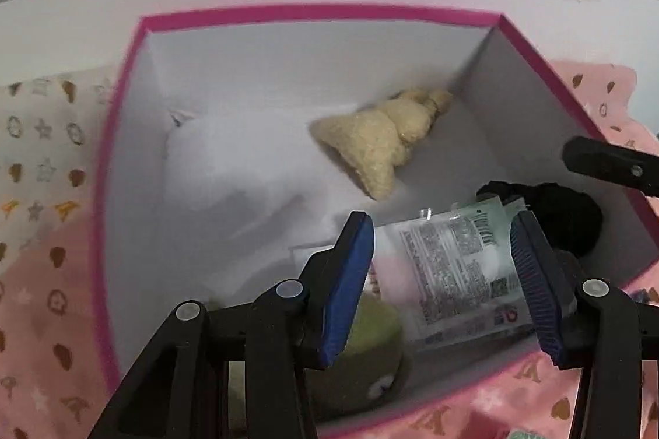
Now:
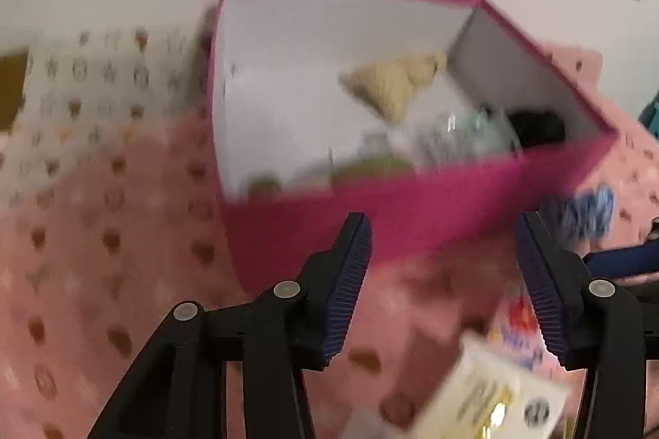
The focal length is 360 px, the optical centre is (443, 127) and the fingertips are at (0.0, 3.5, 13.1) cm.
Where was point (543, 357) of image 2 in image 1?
out of view
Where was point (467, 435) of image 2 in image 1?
out of view
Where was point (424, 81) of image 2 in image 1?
[420, 136]
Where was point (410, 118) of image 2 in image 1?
[399, 190]
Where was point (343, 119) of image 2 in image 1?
[313, 192]
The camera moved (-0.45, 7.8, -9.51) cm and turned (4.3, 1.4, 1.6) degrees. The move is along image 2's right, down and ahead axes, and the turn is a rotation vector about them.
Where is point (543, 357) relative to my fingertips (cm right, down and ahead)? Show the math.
Same point in image 1: out of view, so can't triangulate
Depth ≈ 19.7 cm
Right of the camera ≈ 6.6 cm
Down from the camera ≈ 15.3 cm
From the fingertips = (right, down, depth) - fingertips = (6.6, 15.3, 19.7) - (0.0, 3.5, 13.1) = (6.6, 11.8, 6.6) cm
Between the fingers? no
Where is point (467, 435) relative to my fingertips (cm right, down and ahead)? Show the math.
Same point in image 1: out of view, so can't triangulate
Depth ≈ 13.7 cm
Right of the camera ≈ 1.3 cm
Down from the camera ≈ 16.2 cm
From the fingertips = (right, down, depth) - fingertips = (1.3, 16.2, 13.7) - (0.0, 3.5, 13.1) = (1.3, 12.7, 0.6) cm
Between the fingers? no
